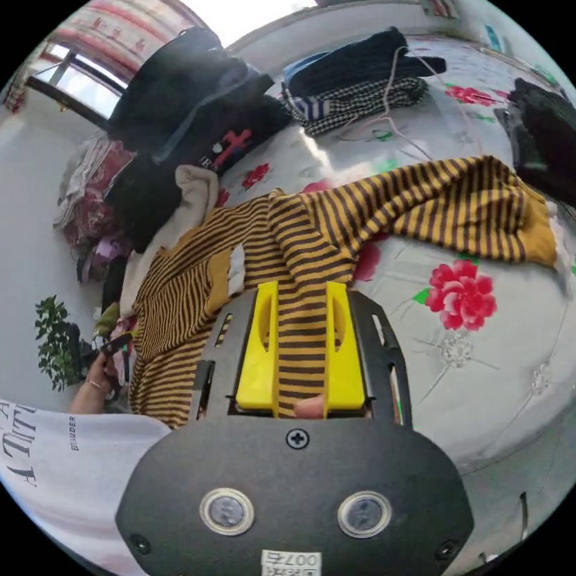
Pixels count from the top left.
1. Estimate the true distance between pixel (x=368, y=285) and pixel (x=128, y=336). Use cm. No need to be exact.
80 centimeters
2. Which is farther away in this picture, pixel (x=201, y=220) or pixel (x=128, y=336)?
Pixel (x=128, y=336)
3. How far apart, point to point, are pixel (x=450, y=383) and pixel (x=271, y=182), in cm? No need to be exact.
47 centimeters
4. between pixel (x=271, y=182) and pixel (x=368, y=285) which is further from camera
Pixel (x=271, y=182)
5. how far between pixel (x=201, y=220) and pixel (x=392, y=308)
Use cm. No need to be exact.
48 centimeters
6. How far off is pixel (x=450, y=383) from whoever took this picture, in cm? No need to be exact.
14 centimeters
